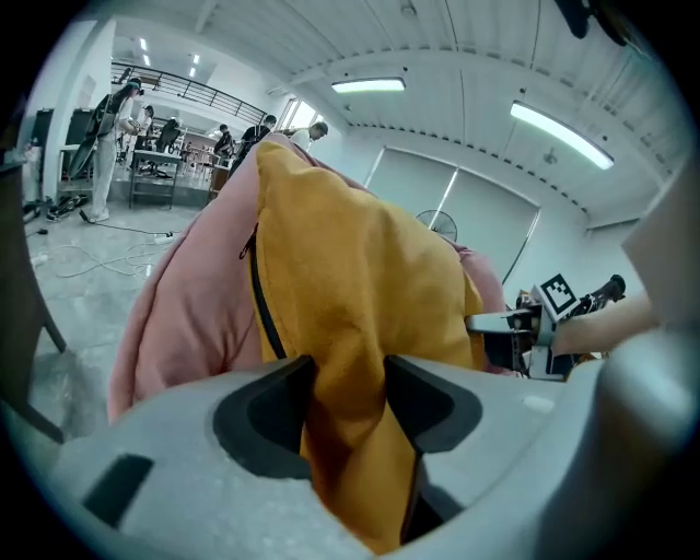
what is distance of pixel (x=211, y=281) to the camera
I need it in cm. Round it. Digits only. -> 12
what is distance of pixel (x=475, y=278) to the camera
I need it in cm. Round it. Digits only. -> 38
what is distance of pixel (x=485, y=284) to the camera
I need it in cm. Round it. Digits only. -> 36
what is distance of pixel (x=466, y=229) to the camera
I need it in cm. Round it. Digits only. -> 278
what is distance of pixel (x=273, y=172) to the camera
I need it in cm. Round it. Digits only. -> 10
